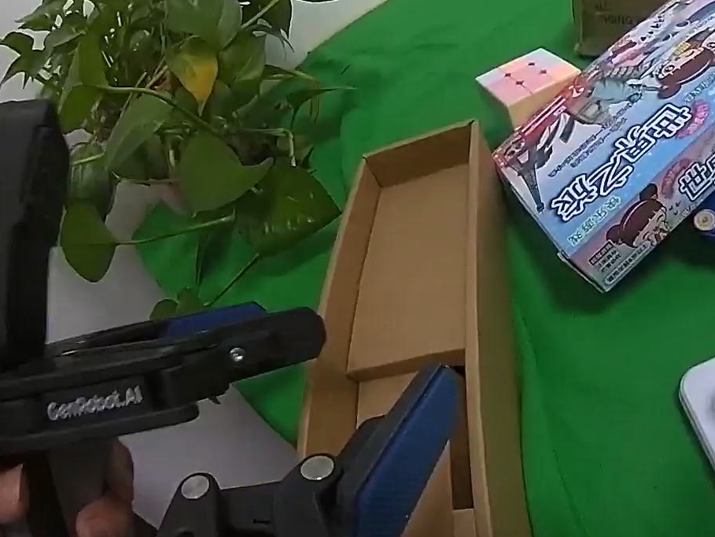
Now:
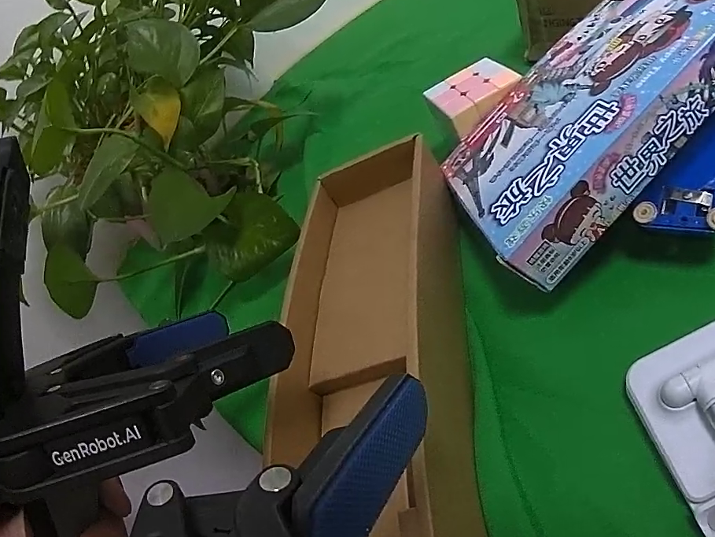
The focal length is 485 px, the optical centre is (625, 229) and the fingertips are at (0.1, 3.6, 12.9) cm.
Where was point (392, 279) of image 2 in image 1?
[442, 267]
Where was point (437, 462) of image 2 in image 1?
[492, 460]
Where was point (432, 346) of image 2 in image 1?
[488, 340]
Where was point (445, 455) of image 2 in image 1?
[494, 452]
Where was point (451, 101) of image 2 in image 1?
[506, 89]
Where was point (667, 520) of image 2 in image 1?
[713, 527]
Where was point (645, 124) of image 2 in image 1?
out of view
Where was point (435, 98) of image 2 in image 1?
[489, 84]
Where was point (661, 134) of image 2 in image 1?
out of view
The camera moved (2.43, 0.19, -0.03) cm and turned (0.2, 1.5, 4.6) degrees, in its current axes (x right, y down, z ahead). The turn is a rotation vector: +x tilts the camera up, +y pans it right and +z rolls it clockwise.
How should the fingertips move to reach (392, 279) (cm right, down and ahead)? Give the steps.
In image 1: (442, 267)
Lens distortion: too large to triangulate
Depth by eye ≈ 22.9 cm
Right of the camera ≈ -12.0 cm
Down from the camera ≈ 2.6 cm
From the fingertips = (right, down, depth) − fingertips = (-12.0, 2.6, 22.9) − (0.1, 3.6, 12.9) = (-12.1, -1.0, 10.0) cm
Between the fingers? no
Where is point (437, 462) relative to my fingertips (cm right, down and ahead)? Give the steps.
In image 1: (492, 460)
Lens distortion: too large to triangulate
Depth by eye ≈ 15.3 cm
Right of the camera ≈ -6.9 cm
Down from the camera ≈ 8.5 cm
From the fingertips = (right, down, depth) − fingertips = (-6.9, 8.5, 15.3) − (0.1, 3.6, 12.9) = (-7.0, 4.9, 2.4) cm
Between the fingers? no
